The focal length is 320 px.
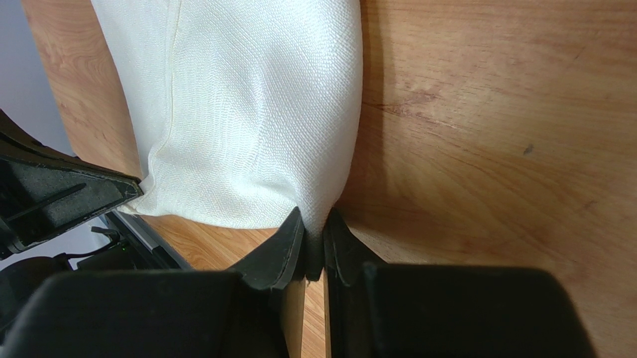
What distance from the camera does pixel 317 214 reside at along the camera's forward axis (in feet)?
0.42

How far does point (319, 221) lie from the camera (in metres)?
0.13

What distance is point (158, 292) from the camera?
0.107ft

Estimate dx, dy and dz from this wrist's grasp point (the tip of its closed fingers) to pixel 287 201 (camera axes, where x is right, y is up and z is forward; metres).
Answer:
(-0.012, 0.006, 0.004)

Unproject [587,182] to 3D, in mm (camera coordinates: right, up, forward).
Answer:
(71, -1, 83)

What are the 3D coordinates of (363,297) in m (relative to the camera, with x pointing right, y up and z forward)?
(0.006, -0.015, 0.040)

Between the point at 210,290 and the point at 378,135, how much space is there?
0.10 m

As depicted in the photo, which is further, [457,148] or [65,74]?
[65,74]

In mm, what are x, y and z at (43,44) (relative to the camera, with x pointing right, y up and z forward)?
(-369, 182, 433)

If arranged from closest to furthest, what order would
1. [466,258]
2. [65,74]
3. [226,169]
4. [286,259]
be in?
1. [286,259]
2. [466,258]
3. [226,169]
4. [65,74]

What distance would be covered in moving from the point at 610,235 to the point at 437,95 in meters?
0.06

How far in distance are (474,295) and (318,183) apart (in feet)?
0.33

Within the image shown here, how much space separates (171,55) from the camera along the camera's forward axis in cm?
19.2

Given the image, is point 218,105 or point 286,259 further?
point 218,105

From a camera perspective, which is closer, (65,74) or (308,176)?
(308,176)

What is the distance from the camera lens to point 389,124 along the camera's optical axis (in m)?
0.12

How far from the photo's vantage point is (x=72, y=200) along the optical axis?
0.23 meters

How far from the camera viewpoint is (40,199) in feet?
0.72

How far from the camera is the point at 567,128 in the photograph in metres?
0.08

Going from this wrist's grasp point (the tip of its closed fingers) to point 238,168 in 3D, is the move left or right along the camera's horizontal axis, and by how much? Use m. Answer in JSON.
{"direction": "left", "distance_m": 0.040}

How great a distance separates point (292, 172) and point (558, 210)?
3.60 inches

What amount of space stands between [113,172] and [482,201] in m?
0.24

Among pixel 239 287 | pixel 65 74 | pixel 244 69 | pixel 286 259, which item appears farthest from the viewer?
pixel 65 74

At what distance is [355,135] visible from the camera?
126 millimetres

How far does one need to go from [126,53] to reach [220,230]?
0.484ft

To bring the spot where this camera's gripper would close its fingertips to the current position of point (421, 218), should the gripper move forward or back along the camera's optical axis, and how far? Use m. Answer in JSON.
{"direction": "back", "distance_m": 0.030}

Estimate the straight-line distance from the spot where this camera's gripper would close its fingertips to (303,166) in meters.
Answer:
0.03
